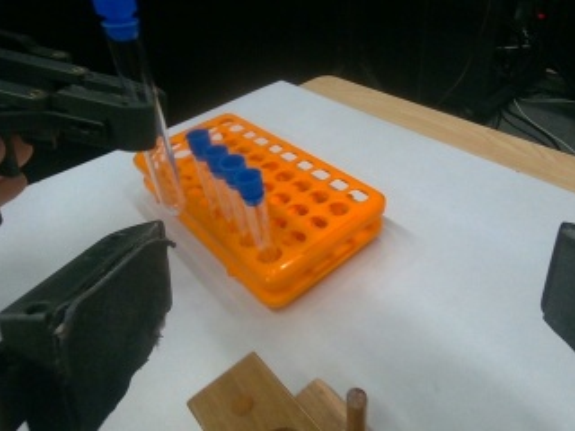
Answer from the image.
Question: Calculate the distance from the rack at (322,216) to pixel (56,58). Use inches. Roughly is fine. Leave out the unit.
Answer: 7

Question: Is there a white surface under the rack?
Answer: Yes, a white tabletop or sheet.

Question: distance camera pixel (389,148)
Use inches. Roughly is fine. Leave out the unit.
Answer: 18

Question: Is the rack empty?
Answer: No, there are some tubes standing in it.

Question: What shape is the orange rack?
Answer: The orange rack is rectangular with rounded corners.

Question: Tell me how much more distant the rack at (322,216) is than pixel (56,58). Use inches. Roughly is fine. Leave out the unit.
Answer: 4

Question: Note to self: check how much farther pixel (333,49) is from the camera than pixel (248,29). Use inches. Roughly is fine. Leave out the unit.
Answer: 11

